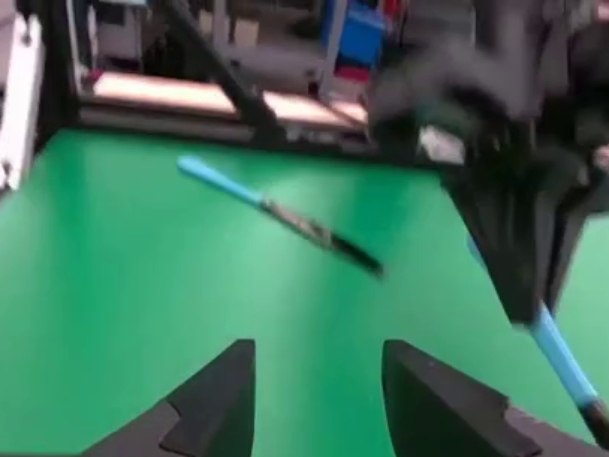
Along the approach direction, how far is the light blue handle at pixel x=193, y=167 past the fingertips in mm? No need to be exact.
377 millimeters
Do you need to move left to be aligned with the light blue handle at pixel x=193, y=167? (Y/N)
Y
